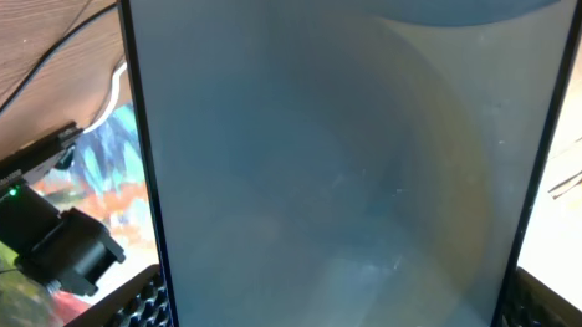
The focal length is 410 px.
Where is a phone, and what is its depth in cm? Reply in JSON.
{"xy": [351, 46], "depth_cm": 6.6}
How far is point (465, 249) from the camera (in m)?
0.078
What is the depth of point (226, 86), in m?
0.068
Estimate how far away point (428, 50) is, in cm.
6.6
